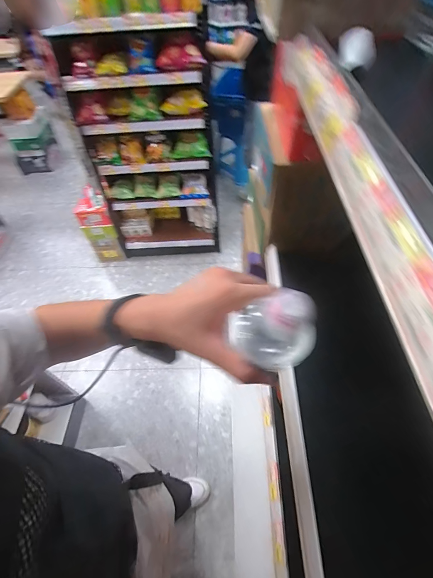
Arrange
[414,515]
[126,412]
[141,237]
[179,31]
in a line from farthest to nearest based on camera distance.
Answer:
[141,237] > [126,412] > [179,31] > [414,515]

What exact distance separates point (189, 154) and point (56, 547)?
1.685 m

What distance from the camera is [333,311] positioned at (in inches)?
25.03

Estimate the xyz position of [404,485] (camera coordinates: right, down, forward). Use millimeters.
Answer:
(343, 357, 533)

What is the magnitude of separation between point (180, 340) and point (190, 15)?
1250 mm

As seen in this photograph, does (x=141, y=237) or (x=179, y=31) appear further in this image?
(x=141, y=237)

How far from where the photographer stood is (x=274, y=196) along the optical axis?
53.9cm

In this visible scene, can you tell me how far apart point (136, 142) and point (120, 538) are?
5.747 feet

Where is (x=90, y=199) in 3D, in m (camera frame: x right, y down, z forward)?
(-0.842, -0.600, 1.960)

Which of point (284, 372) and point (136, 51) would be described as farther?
point (136, 51)

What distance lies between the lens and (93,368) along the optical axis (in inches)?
65.84

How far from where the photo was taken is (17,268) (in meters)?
2.233

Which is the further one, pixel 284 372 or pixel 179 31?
pixel 179 31

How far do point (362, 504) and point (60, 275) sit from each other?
234.0 cm

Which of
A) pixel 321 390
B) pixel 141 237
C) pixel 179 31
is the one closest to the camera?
pixel 321 390

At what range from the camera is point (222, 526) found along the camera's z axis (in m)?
1.249

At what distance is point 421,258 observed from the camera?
0.441 feet

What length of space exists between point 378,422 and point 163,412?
3.778 ft

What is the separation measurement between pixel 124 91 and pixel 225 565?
82.88 inches

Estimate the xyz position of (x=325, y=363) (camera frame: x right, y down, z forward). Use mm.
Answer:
(246, 167, 657)

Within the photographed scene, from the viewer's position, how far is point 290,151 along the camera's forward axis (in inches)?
19.05

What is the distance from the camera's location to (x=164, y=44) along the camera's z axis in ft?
4.005

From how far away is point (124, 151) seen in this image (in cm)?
165.1
